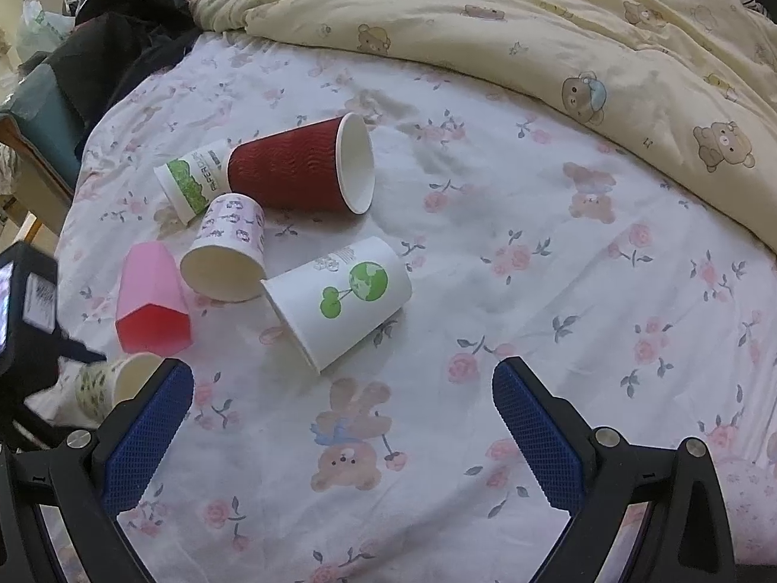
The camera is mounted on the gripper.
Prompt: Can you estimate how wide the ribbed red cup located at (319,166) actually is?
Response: 6.9 centimeters

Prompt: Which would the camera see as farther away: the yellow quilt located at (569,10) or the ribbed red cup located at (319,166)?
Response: the yellow quilt

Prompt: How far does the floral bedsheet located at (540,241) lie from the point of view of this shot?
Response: 25.0 centimeters

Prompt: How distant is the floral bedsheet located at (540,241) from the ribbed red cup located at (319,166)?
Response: 18.0 centimeters

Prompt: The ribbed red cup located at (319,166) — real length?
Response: 13.4 centimeters

